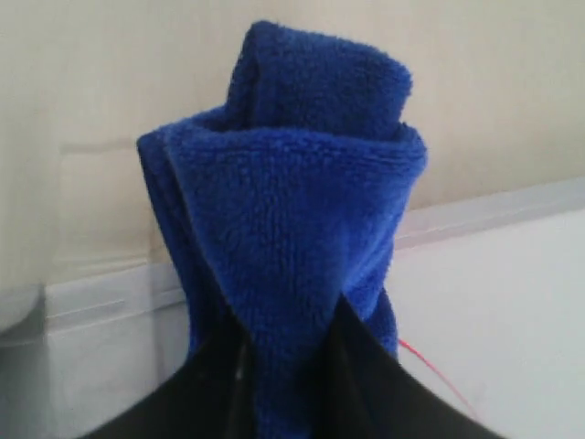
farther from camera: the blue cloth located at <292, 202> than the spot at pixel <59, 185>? Nope.
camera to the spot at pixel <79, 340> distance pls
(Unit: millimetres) Approximately 149mm.
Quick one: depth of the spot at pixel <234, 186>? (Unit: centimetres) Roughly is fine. Approximately 8cm.
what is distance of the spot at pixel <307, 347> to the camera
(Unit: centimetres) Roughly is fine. Approximately 9cm.
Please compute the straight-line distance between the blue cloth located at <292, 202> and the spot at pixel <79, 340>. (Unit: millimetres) Approximately 105mm.
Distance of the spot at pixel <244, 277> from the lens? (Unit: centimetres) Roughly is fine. Approximately 9cm.
